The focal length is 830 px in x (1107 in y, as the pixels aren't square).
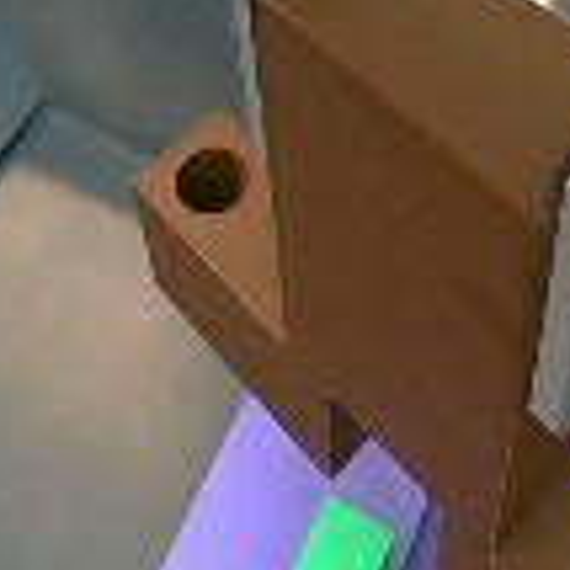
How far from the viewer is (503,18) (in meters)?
0.135

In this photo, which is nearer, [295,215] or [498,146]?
[498,146]

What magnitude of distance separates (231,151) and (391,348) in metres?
0.091

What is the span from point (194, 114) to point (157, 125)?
3.2 centimetres

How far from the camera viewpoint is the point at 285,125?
153 millimetres

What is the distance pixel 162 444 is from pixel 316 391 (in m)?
0.287

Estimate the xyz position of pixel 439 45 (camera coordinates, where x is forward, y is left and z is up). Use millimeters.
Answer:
(132, -24, 28)

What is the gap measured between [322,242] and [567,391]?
0.054 metres

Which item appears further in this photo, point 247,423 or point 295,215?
point 247,423

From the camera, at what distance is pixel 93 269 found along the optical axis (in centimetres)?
52.6

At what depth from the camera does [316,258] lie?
16.5cm

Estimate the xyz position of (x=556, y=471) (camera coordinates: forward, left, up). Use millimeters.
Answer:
(173, -59, -30)

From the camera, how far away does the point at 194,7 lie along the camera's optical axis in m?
0.498

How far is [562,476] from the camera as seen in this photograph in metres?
0.173

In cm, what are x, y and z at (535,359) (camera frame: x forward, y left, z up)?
(12.8, -4.0, -0.9)

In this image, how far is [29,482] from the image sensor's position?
1.508ft

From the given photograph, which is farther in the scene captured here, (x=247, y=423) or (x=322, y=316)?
(x=247, y=423)

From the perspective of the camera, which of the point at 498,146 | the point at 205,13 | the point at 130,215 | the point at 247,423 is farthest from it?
the point at 130,215

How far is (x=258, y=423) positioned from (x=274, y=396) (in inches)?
7.71

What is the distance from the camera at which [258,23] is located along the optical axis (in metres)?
0.146

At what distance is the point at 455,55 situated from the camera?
0.131m

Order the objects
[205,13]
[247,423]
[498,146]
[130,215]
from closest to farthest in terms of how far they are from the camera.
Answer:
1. [498,146]
2. [247,423]
3. [205,13]
4. [130,215]
